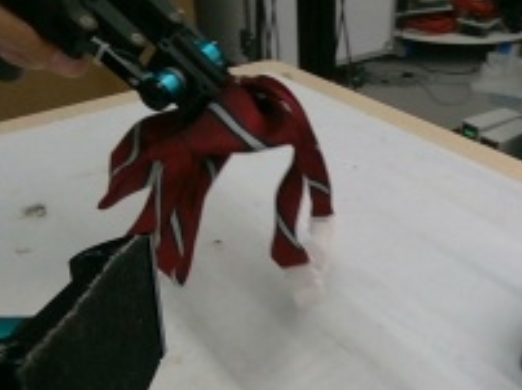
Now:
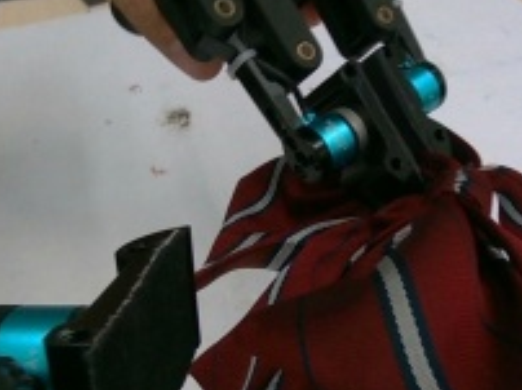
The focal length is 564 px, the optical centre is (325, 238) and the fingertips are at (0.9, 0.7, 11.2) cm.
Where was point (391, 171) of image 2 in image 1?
[204, 92]
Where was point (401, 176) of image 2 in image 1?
[210, 94]
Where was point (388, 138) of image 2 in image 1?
[198, 77]
